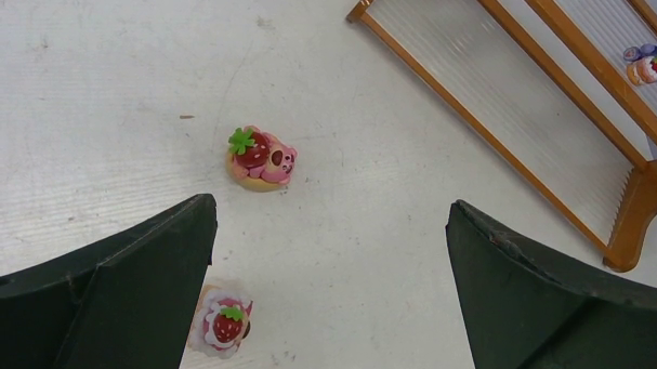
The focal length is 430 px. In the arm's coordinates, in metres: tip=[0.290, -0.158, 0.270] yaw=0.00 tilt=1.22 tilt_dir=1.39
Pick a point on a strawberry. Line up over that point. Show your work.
Strawberry: pixel (227, 326)
Where the gripper would land: (212, 251)
Offset right in the image ≈ 0.005 m
Offset up in the image ≈ -0.056 m
Image right, in the arm's axes = (cos(yaw), sin(yaw)) = (cos(0.00), sin(0.00)) = (1.000, 0.000)
Image up, in the arm's axes = (-sin(yaw), cos(yaw)) = (0.000, 1.000)
Move = offset right × image right + offset up × image up = 0.005 × (1.000, 0.000) + (-0.056) × (0.000, 1.000) = (0.005, -0.056) m
Goal = tip + move = (0.290, -0.158) + (0.005, -0.056) = (0.295, -0.214) m
Distance to move = √(0.005² + (-0.056)²) = 0.056 m
Lined up already (within 0.02 m)? 0.056 ≥ 0.02, so no
